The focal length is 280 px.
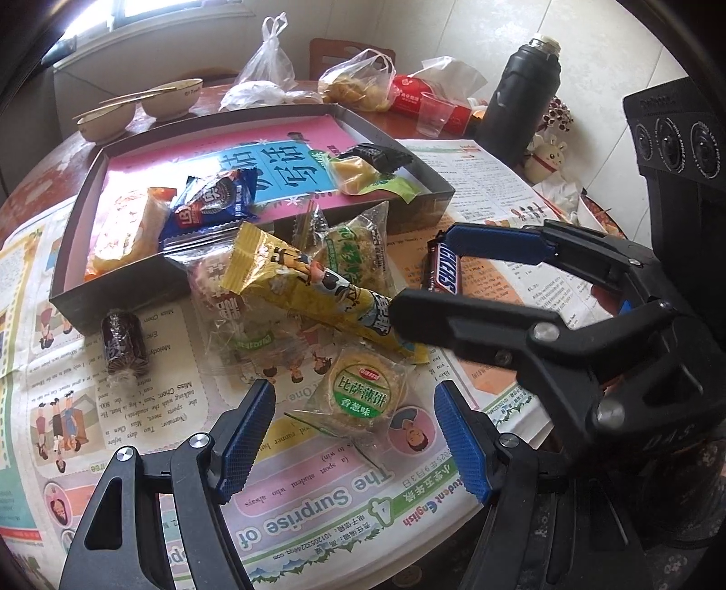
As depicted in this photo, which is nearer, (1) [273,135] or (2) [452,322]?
(2) [452,322]

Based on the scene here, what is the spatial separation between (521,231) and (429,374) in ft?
0.310

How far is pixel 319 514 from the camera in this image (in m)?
0.102

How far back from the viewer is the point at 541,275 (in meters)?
0.249

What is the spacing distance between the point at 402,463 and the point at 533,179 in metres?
0.548

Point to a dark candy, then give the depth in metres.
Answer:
(122, 344), 0.099 metres

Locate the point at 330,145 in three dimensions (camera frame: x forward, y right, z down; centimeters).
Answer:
(27.3, -3.0, -18.4)

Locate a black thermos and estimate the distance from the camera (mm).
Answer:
[516,100], 318 mm

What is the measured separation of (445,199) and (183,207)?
0.197m

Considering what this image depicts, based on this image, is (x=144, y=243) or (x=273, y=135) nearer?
(x=144, y=243)

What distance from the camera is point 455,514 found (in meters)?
0.111

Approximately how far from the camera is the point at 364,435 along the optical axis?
0.424ft

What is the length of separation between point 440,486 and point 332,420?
6.9cm

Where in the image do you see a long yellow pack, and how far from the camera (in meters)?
(307, 290), 0.117 meters

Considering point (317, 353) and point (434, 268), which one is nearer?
point (317, 353)

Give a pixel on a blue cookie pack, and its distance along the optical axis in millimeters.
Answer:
(213,201), 151 millimeters

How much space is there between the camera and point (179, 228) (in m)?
0.147

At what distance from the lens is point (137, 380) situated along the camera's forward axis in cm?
11.3

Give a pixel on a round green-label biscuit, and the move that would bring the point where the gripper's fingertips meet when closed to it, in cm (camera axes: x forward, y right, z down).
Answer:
(366, 394), offset (-1.2, 0.4, 0.2)

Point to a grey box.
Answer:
[73,290]

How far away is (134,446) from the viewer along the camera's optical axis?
0.308ft

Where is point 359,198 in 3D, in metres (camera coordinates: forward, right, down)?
(0.200, 0.001, -0.085)

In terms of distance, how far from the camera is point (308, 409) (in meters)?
0.121
